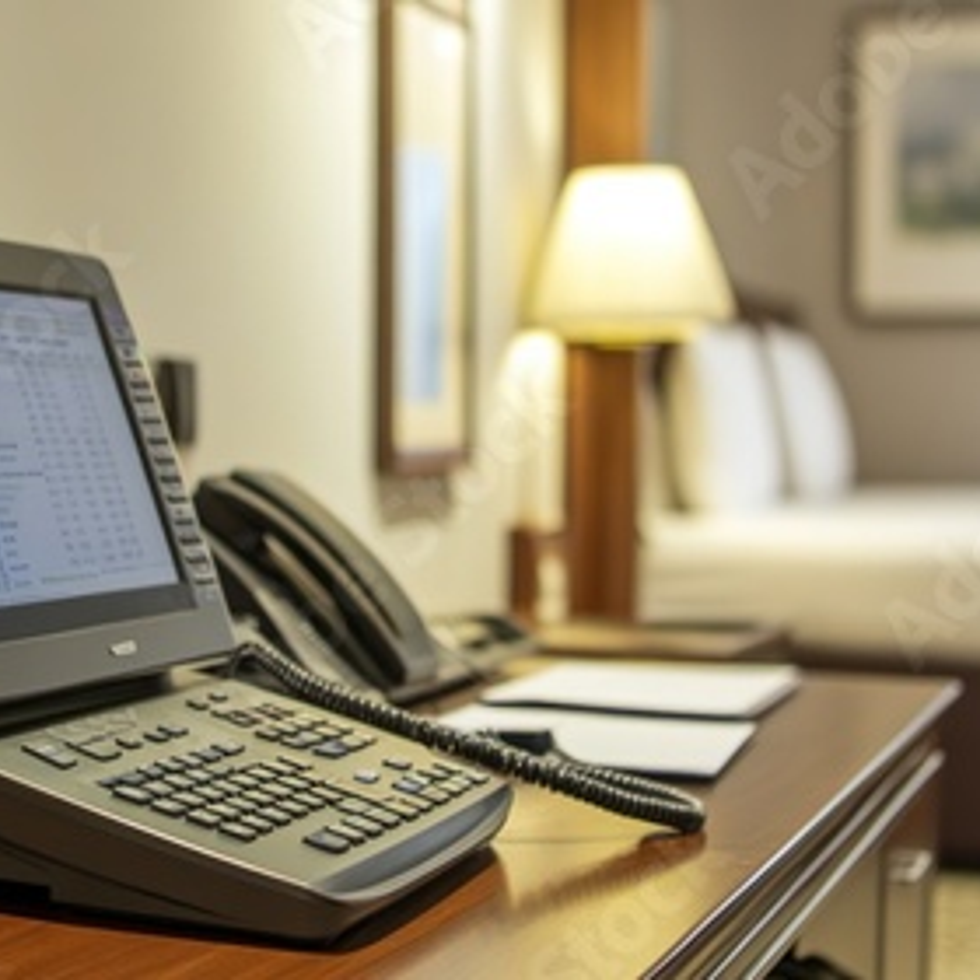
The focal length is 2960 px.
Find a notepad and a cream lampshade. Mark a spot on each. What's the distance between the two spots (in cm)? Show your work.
Notepad: pixel (652, 687), depth ≈ 258.8 cm
Cream lampshade: pixel (628, 260), depth ≈ 357.5 cm
Difference across the image ≈ 45.2 cm
Depth difference = 357.5 − 258.8 = 98.7 cm
Distance = √(difference across the image² + depth difference²) = √(45.2² + 98.7²) = 108.6 cm
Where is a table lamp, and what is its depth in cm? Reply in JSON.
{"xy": [607, 330], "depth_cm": 358.6}
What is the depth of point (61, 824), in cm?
190.0
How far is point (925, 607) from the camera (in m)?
4.207
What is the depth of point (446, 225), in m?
3.371
